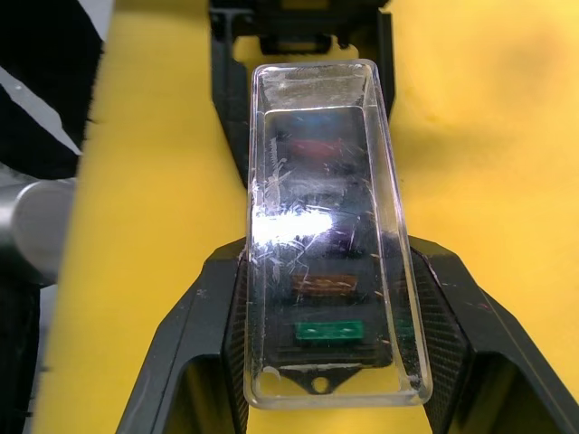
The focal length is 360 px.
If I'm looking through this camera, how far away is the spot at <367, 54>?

0.15 metres from the camera.

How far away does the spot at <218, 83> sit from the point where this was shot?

Roughly 0.13 metres.

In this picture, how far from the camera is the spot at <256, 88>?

Close to 0.11 metres.

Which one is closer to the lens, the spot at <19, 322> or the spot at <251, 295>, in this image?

It looks like the spot at <251, 295> is nearer.

